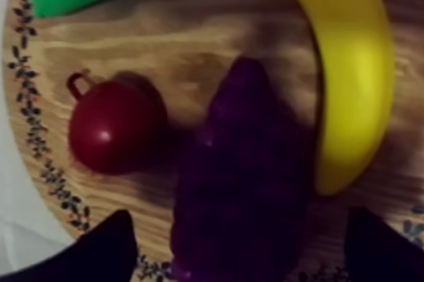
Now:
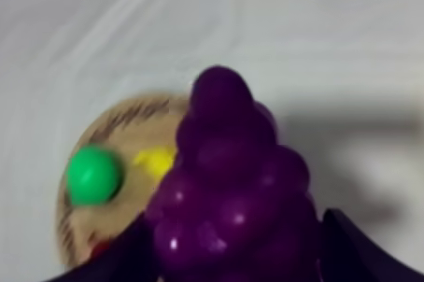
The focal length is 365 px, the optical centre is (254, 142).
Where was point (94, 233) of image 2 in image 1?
[76, 77]
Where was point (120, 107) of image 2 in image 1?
out of view
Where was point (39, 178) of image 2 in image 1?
out of view
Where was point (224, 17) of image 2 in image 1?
out of view
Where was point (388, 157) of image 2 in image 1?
out of view
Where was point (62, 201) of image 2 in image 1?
[11, 20]
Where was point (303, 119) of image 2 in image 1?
out of view
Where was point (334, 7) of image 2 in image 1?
out of view
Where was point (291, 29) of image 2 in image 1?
out of view
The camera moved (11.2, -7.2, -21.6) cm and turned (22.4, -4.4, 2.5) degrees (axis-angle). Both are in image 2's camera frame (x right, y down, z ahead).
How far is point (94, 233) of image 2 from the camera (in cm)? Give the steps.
In image 1: (76, 77)
Lens distortion: too large to triangulate
Depth by eye ≈ 41.7 cm
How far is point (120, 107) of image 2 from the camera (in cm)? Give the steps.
In image 1: out of view, so can't triangulate
Depth by eye ≈ 42.1 cm
